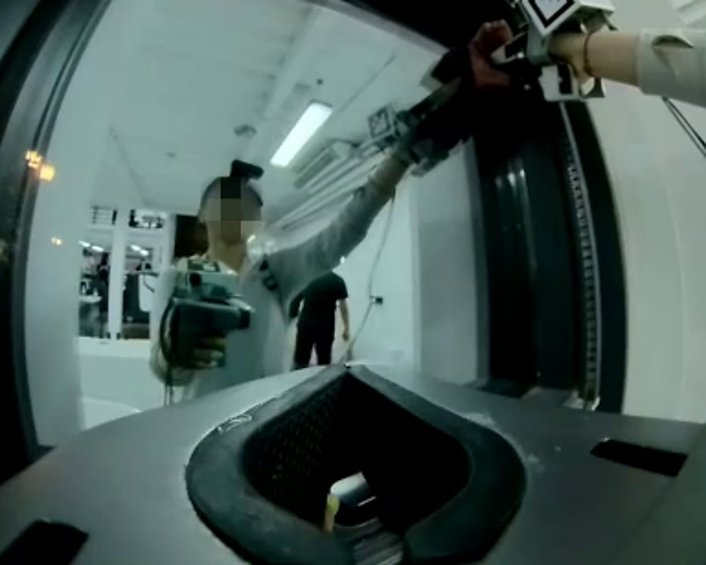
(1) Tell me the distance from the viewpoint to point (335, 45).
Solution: Maybe 1.469 metres.
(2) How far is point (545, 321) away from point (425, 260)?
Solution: I get 0.349 metres.
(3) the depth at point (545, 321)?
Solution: 0.397 metres.
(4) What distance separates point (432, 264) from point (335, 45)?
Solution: Looks like 1.781 metres.
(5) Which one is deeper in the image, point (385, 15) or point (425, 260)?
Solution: The farther one is point (425, 260).
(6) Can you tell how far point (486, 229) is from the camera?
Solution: Roughly 0.489 metres from the viewpoint.
